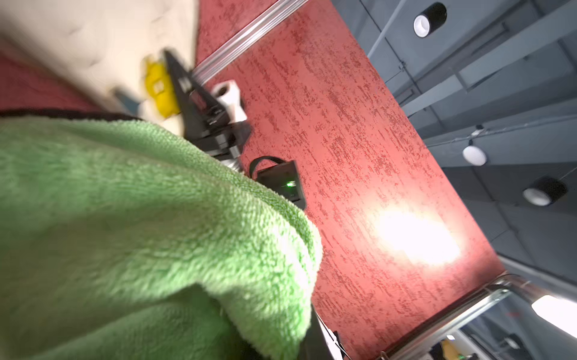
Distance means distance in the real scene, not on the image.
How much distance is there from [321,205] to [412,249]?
313 mm

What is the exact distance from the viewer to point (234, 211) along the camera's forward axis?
0.06 metres

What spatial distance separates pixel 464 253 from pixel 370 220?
303 millimetres

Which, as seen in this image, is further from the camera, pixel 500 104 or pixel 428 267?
pixel 500 104

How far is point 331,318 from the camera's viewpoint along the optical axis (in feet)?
2.14

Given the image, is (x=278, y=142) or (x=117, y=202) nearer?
(x=117, y=202)

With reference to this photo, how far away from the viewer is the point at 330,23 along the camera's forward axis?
62.3cm

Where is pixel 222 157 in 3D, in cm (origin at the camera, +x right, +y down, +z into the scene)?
(-6.7, -2.0, 21.2)

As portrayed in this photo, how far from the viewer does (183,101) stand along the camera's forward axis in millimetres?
195

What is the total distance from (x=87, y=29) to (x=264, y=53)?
0.59 meters

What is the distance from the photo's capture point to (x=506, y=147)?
1908 mm

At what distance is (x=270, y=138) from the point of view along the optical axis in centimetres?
64.3

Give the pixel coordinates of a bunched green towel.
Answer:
(140,217)

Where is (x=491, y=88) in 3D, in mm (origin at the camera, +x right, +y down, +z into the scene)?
(2266, -936, 2225)

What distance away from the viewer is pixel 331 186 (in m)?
0.64

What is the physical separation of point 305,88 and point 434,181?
48.2cm

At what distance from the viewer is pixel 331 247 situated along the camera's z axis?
64.5cm

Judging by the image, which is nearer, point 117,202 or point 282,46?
point 117,202
